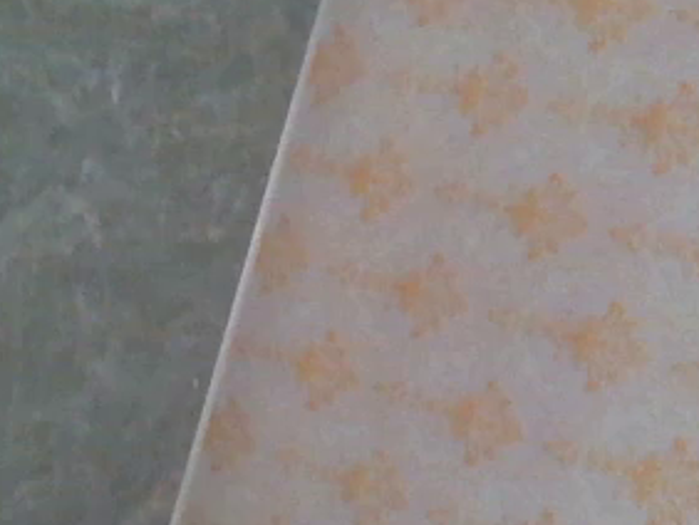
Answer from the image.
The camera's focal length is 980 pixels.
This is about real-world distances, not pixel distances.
Tell me how far it is between point (127, 266) and point (120, 229).
Roughly 2.4cm.
Not the pixel distance, the real one: how far is point (370, 444) from point (571, 92)?
Roughly 27.3cm.
How far back from the lens is point (462, 224)?
Roughly 68.7cm.
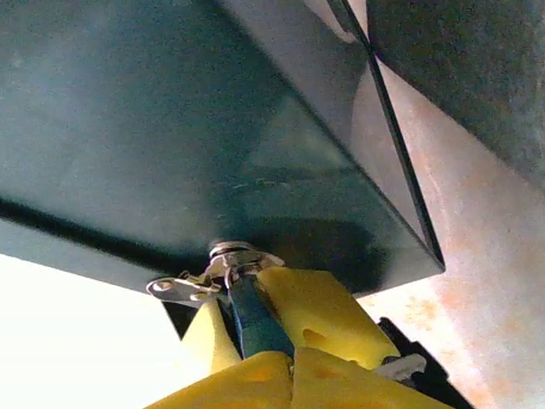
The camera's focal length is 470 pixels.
Tell me how far it is between point (503, 321) and point (298, 274).
Roughly 19.8cm.
Not the pixel distance, the real one: how far is point (261, 322) from point (115, 347)?
Roughly 81.8cm.
How far back from the lens is point (503, 321)?
Roughly 26.8cm.
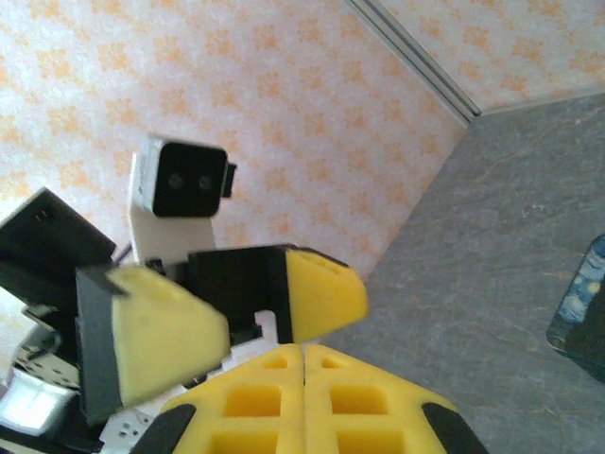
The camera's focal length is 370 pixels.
Tell me how far it is between point (292, 289) and point (491, 188).
Roughly 55.6cm.
Not the pixel distance, the real one: how far is point (65, 94) from point (381, 307)?
Roughly 68.9cm.
How far back from the lens is point (65, 94)?
Roughly 64.1cm.
